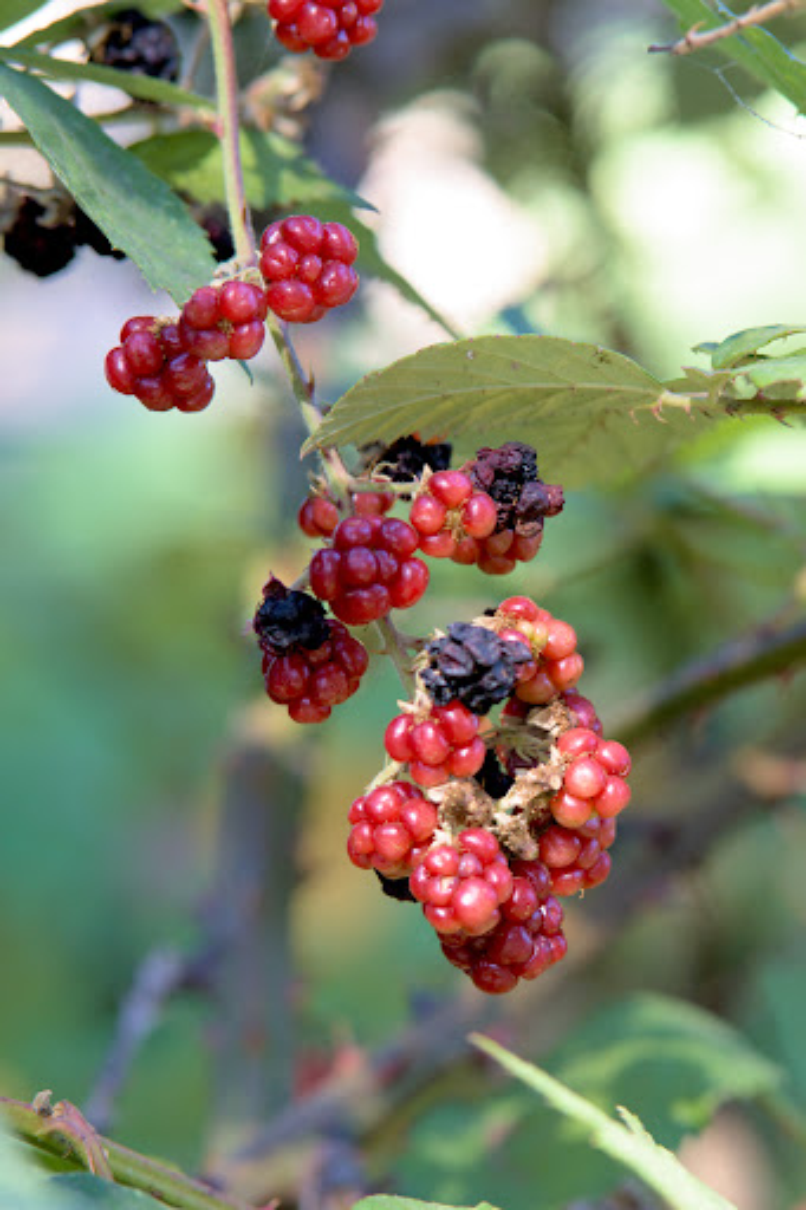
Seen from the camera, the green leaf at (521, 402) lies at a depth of 25.6 cm.
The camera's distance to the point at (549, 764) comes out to 24.0 cm.
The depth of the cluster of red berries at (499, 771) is 24.8 cm.
